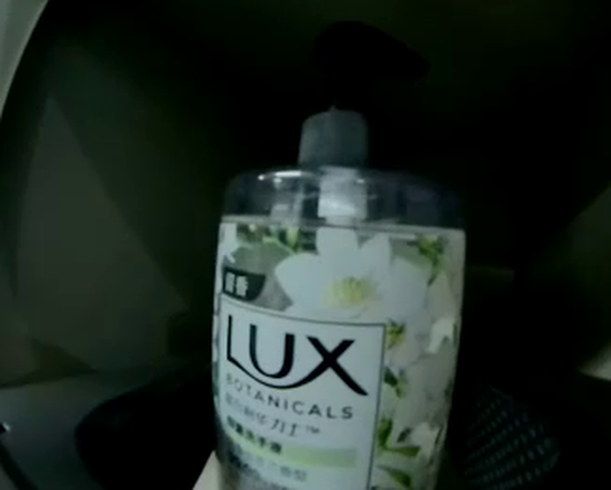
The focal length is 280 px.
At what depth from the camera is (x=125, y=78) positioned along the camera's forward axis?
0.475ft

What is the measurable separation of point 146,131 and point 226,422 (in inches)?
6.88

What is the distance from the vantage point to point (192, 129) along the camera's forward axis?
7.79 inches

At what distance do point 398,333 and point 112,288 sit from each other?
169 millimetres

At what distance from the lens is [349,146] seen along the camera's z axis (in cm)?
7.1

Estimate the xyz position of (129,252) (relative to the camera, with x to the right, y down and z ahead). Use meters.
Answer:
(-0.109, 0.006, 0.166)

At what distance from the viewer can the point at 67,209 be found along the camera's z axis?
12.8 centimetres

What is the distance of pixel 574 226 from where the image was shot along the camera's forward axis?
171 mm

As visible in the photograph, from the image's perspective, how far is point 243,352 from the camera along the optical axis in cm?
5.9

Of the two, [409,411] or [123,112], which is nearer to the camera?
[409,411]

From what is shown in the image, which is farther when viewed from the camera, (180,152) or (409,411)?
(180,152)

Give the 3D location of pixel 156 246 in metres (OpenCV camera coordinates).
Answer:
(-0.100, 0.003, 0.183)

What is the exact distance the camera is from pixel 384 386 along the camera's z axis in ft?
0.166

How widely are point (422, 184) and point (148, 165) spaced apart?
0.176m

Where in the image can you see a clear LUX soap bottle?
(333, 377)

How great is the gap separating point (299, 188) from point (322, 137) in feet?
0.083

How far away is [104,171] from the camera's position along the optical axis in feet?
0.477

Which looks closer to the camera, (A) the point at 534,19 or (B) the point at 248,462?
(B) the point at 248,462
